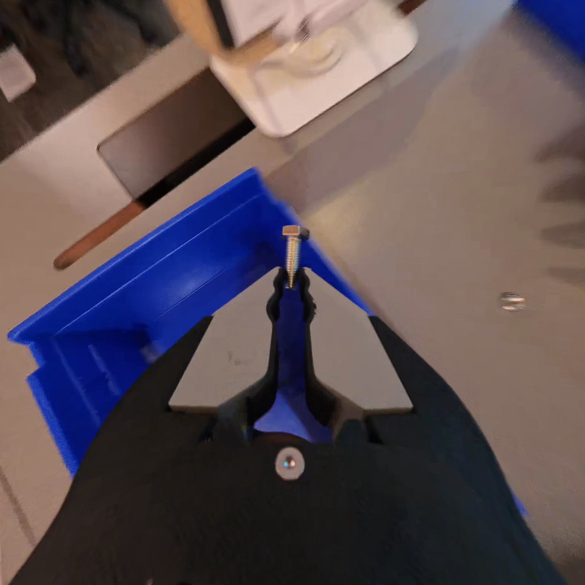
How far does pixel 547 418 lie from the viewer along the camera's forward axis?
0.780 feet

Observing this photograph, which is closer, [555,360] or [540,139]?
[555,360]

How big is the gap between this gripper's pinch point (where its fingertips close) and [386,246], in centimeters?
16.4

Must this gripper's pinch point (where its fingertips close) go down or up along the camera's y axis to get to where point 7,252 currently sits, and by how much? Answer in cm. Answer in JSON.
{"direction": "up", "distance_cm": 3.4}

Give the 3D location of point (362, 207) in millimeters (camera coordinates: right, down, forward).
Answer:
(81, -98, 282)

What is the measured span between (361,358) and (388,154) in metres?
0.296

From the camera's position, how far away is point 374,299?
26.5cm

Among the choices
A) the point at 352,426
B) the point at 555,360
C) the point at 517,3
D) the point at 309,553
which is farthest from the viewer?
the point at 517,3

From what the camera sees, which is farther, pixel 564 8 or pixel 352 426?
pixel 564 8

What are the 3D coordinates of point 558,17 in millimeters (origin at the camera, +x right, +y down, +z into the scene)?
(311, -321, 286)

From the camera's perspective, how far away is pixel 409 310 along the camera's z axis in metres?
0.262

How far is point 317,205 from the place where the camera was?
0.936 feet

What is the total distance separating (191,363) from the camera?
7.6 centimetres

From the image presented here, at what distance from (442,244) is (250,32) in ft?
0.827

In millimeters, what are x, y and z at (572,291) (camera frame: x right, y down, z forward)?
(291, -1, 255)

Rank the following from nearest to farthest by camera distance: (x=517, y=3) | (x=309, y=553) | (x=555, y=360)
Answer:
(x=309, y=553), (x=555, y=360), (x=517, y=3)

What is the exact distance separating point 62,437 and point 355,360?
0.203 metres

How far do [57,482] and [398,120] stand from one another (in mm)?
545

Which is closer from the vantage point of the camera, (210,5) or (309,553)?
(309,553)

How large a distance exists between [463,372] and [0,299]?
520mm

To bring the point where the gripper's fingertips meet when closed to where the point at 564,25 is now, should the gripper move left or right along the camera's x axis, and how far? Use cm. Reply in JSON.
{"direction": "right", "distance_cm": 31.8}

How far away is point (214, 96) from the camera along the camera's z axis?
31.4 centimetres

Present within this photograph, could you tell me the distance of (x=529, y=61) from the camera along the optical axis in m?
0.298

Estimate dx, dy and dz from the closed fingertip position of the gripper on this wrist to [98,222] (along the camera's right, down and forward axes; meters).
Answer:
(-0.234, -0.069, 0.144)

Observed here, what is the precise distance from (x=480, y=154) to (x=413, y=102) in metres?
0.101

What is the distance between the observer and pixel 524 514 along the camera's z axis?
0.215m

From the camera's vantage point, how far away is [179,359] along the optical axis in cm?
7.7
